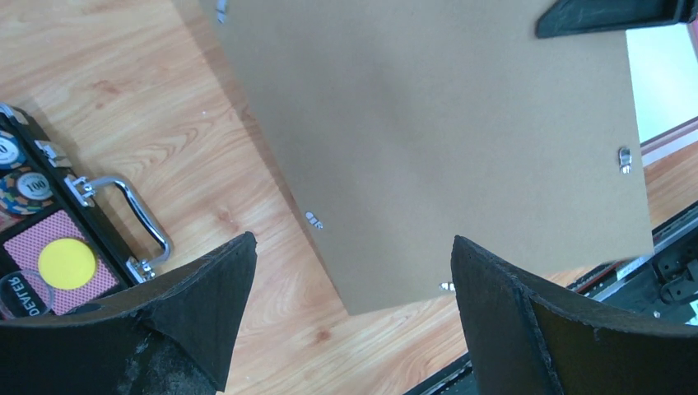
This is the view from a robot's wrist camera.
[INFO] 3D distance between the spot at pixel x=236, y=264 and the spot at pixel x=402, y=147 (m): 0.231
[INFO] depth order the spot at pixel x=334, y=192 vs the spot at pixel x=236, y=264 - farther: spot at pixel x=334, y=192
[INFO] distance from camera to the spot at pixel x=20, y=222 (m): 0.333
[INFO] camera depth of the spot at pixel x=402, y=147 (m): 0.327
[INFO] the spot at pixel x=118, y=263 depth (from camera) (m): 0.337
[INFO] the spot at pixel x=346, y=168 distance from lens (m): 0.348
